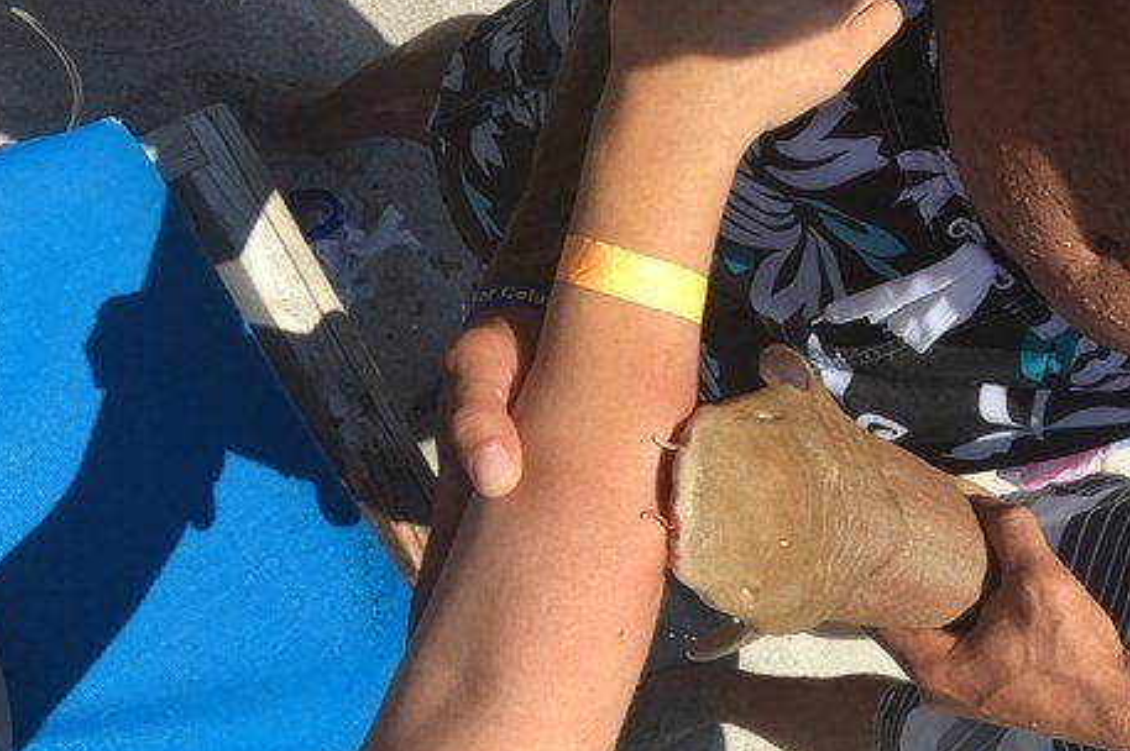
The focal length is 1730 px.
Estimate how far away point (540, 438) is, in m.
0.668
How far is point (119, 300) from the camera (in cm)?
109.1
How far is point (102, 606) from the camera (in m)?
1.078
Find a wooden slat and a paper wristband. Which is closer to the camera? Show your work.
Wooden slat: pixel (302, 324), depth ~ 115.9 cm
Paper wristband: pixel (631, 277), depth ~ 67.4 cm
Depths: 67.4 < 115.9
Closer: paper wristband
